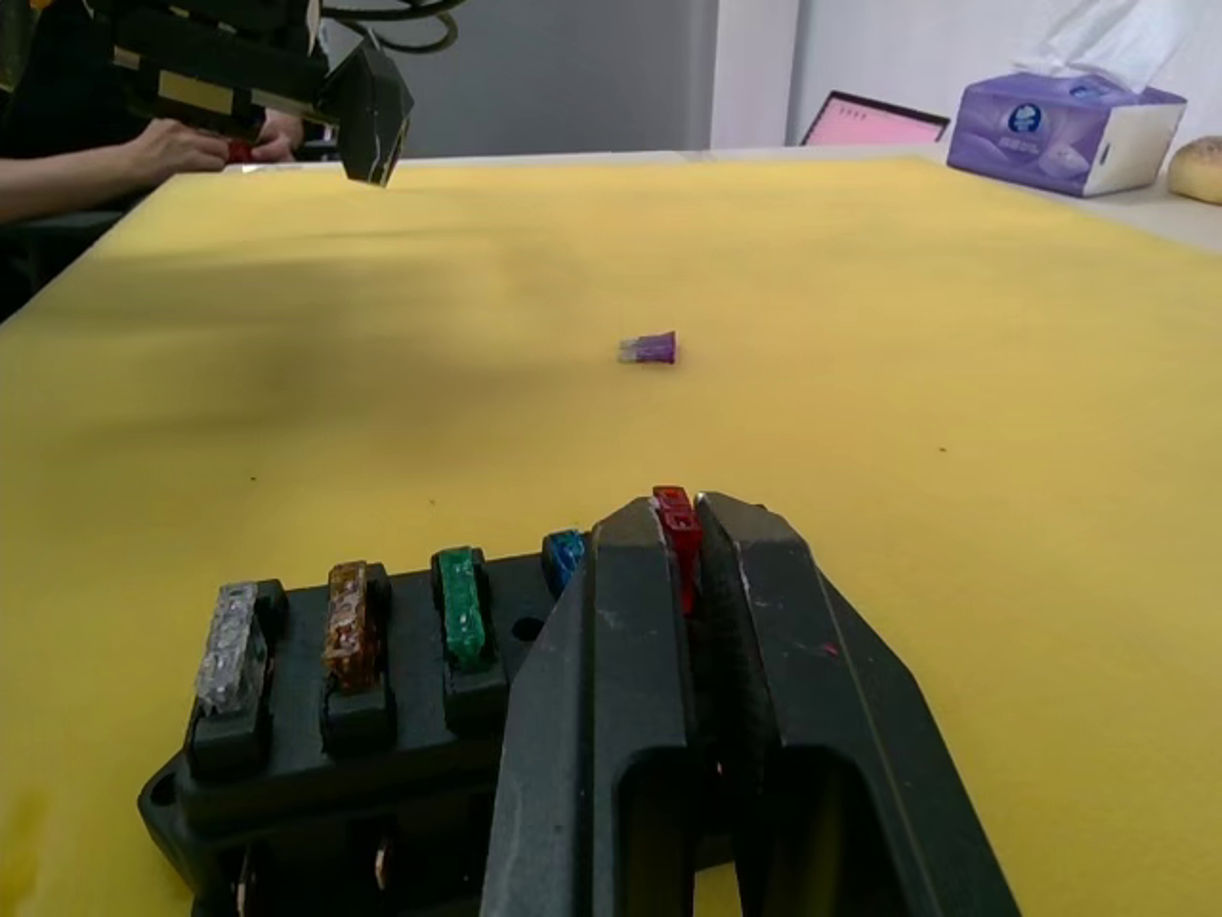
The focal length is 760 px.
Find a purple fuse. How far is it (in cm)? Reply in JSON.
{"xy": [655, 348], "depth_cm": 23.1}
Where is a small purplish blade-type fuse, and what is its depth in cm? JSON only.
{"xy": [231, 673], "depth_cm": 9.4}
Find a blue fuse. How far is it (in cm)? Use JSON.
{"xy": [562, 545], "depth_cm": 11.3}
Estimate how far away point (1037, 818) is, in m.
0.104
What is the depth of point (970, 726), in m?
0.117
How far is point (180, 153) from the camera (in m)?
0.744
